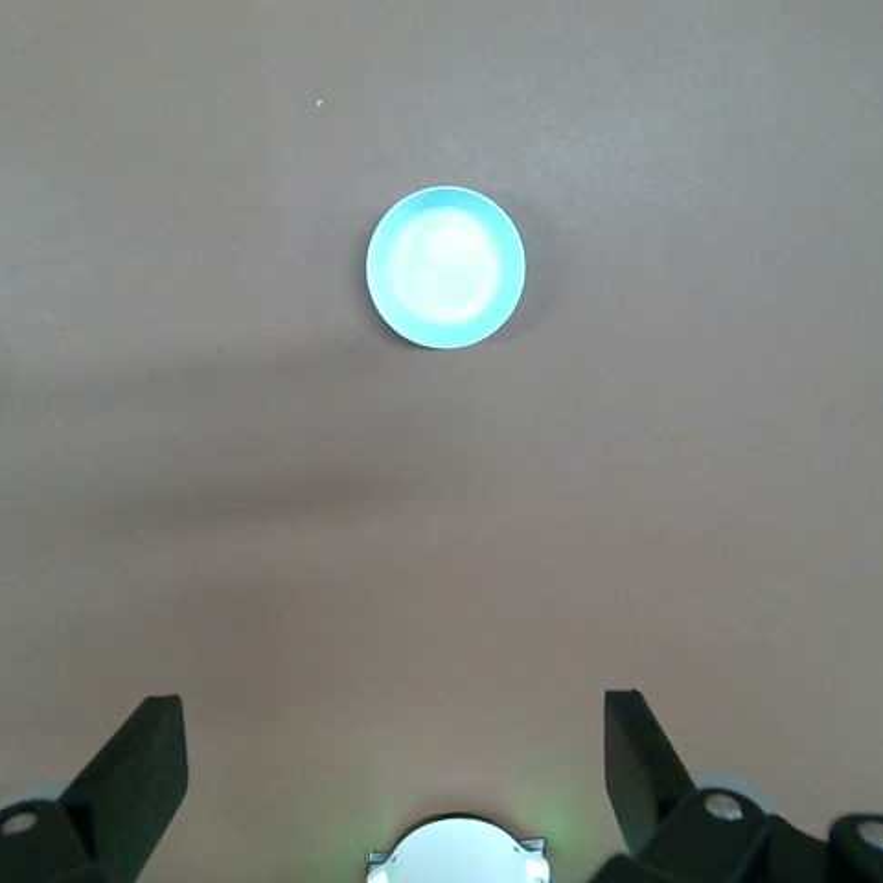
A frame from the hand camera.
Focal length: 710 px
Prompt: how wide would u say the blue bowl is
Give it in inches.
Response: 4.9 in

